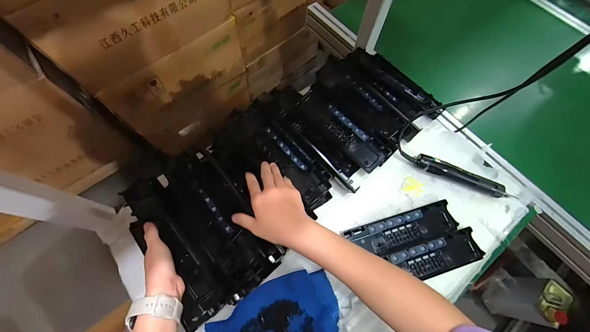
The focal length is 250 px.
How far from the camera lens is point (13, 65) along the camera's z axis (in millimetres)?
753

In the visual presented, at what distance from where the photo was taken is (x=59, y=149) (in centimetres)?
105.1

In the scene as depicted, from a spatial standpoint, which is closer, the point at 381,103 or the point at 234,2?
the point at 381,103

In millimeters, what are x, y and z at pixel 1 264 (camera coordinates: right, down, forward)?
(-1436, 483, 1215)

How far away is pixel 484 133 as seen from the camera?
1.02 meters

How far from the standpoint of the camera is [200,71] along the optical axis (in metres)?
1.01

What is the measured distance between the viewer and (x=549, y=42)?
753 millimetres

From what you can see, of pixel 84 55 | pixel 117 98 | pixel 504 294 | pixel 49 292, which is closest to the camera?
pixel 84 55

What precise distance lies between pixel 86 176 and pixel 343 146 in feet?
4.64

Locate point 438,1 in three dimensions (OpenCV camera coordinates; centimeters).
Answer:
(69.5, -79.6, 120.4)

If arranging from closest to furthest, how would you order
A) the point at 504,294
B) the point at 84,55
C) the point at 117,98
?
the point at 84,55, the point at 117,98, the point at 504,294

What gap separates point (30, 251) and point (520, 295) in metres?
2.27

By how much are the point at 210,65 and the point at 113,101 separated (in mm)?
377

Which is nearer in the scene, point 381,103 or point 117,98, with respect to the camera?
point 381,103

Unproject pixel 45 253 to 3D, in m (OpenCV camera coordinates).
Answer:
(-1.330, 0.466, 1.326)

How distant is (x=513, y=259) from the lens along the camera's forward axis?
1011mm

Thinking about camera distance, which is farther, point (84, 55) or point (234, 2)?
point (234, 2)

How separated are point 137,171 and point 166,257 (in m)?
1.34

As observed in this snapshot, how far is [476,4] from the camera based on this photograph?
3.407ft

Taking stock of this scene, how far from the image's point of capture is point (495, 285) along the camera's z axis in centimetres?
103.3

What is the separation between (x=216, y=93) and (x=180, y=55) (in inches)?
10.68

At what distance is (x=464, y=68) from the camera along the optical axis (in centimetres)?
114.6

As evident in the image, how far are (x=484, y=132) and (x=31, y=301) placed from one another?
2.19 m
